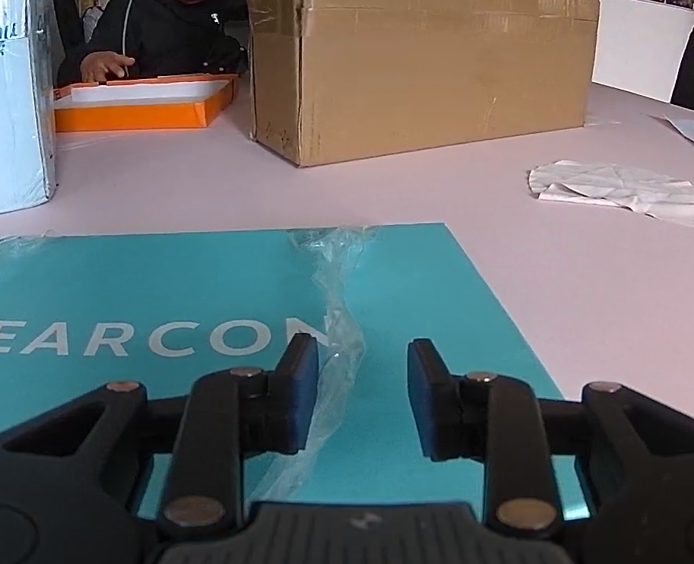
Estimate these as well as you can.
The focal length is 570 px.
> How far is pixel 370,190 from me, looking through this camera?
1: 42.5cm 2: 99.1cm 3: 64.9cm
1
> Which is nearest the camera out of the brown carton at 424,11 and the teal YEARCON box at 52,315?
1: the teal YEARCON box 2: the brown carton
1
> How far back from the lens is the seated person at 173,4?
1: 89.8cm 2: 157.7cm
1
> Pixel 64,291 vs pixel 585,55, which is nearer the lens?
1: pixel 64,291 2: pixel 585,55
1
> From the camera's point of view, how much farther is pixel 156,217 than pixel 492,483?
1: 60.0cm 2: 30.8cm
2
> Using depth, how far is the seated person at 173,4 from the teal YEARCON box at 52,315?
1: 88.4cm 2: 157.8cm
1
